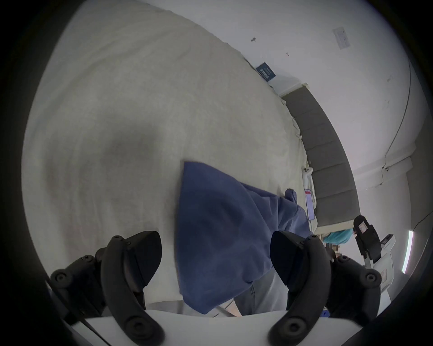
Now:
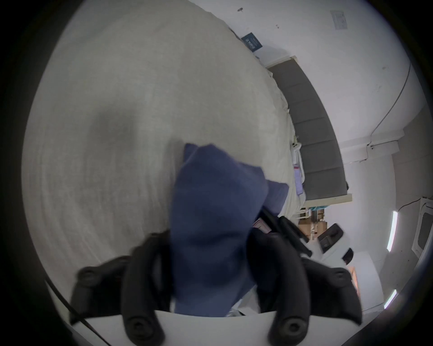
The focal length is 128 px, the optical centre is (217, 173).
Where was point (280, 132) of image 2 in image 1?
[291, 156]
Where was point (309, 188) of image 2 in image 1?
[321, 214]
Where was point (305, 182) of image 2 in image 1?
[316, 208]
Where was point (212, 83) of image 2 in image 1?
[223, 105]
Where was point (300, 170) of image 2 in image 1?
[312, 195]
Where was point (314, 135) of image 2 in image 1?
[326, 160]
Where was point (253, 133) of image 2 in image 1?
[260, 151]
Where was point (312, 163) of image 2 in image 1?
[324, 188]
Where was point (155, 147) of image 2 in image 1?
[171, 143]
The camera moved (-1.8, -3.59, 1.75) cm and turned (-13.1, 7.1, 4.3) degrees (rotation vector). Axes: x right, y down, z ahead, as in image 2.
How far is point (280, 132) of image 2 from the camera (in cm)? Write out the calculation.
In image 1: (291, 156)
Lens distortion: too large to triangulate
Depth ≈ 46.4 cm
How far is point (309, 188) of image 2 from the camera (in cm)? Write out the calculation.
In image 1: (321, 214)
Lens distortion: too large to triangulate
Depth ≈ 60.1 cm
